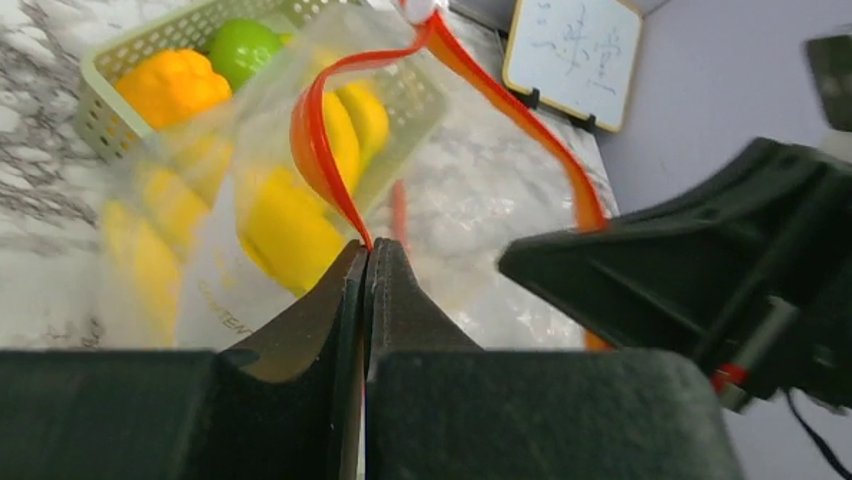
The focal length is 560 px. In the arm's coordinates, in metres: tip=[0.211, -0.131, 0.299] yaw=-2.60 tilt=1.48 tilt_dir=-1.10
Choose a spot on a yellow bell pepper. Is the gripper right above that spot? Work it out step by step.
Yellow bell pepper: at (175, 85)
Going straight down, the gripper lands at: (107, 422)
Error right in the picture ≈ -0.029 m, after correcting for the viewing angle (in raw pixels, the point is right of the landing spot)
Error up in the picture ≈ 0.195 m
Picture right, in the arm's axes = (cos(yaw), sin(yaw)) = (cos(-2.60), sin(-2.60)) = (-0.857, -0.516)
Picture up, in the arm's axes = (-sin(yaw), cos(yaw)) = (0.516, -0.857)
Move = error right × picture right + error up × picture up = -0.029 × (-0.857, -0.516) + 0.195 × (0.516, -0.857) = (0.125, -0.152) m
New position = tip + move = (0.211, -0.131) + (0.125, -0.152) = (0.336, -0.283) m
Length of the move = √(0.125² + (-0.152)²) = 0.197 m
Lined up (within 0.02 m)? 0.197 ≥ 0.02, so no
